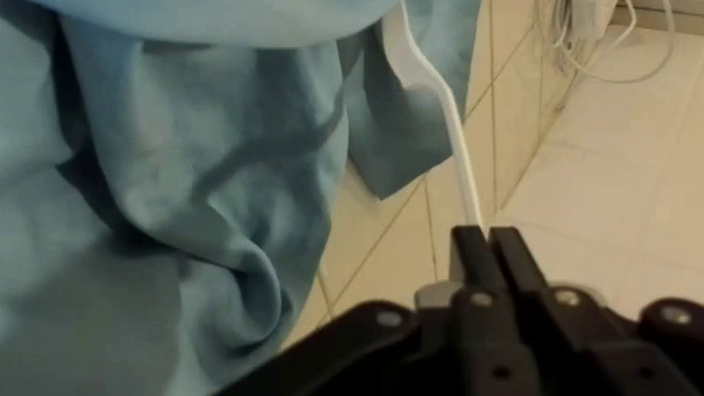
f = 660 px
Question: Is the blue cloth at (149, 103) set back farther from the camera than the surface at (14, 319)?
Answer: yes

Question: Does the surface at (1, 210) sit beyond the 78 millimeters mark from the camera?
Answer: yes

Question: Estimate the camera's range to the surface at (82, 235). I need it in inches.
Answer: around 6.9 inches

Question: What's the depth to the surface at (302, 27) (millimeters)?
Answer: around 159 millimeters

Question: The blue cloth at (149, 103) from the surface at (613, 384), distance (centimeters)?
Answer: around 13.2 centimeters

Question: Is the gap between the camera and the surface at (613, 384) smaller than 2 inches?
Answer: no

